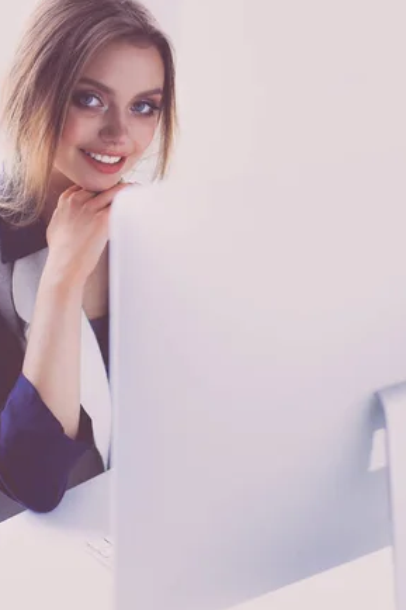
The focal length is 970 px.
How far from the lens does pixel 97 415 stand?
1.47 m

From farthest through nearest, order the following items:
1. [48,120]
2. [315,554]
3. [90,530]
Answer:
[48,120]
[90,530]
[315,554]

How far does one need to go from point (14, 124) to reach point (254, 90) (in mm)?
745

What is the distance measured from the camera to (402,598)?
0.89 metres

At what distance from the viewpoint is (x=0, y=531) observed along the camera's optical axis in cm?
116

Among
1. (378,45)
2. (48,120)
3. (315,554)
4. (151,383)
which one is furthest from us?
(378,45)

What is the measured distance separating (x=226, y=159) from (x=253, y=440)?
150cm

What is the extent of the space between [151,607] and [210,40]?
1.59 m

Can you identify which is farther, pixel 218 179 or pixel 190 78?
pixel 190 78

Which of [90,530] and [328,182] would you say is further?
[90,530]

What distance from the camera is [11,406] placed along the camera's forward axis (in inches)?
50.2

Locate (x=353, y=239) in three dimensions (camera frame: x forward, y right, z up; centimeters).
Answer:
(79, 12, 5)

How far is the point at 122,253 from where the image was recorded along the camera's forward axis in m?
0.70

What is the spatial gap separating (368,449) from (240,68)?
141 centimetres

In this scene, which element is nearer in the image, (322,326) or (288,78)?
(322,326)

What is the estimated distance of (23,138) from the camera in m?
1.52

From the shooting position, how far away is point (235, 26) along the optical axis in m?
2.12

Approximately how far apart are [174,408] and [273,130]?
4.84 feet

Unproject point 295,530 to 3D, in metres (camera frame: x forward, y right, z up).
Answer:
(0.87, 0.08, -0.20)

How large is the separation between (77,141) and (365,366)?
32.4 inches

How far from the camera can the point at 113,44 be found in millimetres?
1492

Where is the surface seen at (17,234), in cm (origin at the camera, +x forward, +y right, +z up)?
(150, -29, 11)

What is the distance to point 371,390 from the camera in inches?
33.7
